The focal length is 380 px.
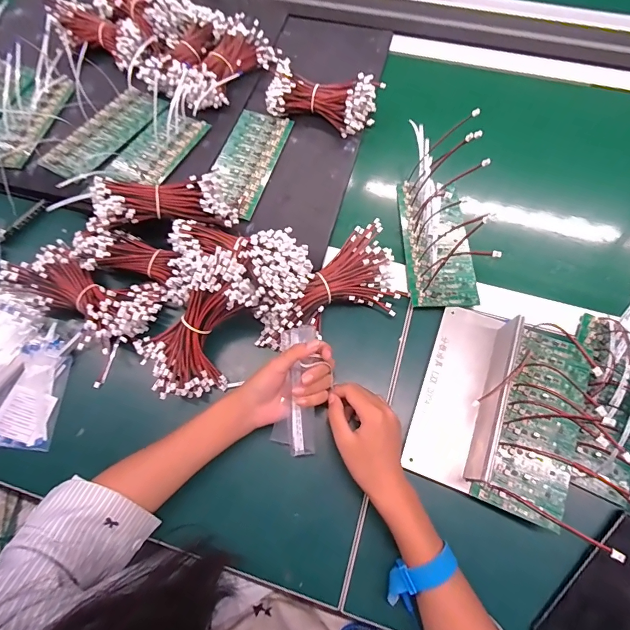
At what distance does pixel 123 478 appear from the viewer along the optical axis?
1.235ft

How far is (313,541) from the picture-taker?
0.388 m

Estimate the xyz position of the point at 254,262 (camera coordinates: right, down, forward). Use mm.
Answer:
(-67, -58, 415)

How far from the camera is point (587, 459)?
392mm

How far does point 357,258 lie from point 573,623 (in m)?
0.412

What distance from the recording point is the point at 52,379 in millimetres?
450

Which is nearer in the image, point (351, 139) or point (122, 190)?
point (122, 190)

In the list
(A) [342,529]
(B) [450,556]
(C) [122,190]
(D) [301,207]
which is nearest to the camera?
(B) [450,556]

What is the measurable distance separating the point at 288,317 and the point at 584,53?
2.770 ft

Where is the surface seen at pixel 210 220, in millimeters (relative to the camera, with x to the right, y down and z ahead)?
(-134, -120, 480)

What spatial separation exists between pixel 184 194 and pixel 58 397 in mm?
286

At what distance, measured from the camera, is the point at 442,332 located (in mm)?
450

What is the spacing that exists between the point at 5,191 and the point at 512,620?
0.806 m

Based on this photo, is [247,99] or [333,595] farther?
[247,99]

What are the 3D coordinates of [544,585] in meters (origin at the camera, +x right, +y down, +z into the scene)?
(0.223, 0.263, 0.366)

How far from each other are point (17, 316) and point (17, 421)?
125 mm

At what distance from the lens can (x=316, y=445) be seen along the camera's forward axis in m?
0.416

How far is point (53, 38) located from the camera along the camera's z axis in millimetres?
575

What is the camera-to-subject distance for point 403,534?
0.351m

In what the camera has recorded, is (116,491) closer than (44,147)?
Yes

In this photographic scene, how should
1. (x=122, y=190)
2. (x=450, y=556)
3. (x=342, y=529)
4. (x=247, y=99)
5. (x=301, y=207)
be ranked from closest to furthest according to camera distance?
(x=450, y=556), (x=342, y=529), (x=122, y=190), (x=301, y=207), (x=247, y=99)

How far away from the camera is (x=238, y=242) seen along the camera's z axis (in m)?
0.429

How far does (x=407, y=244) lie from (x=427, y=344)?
0.450ft
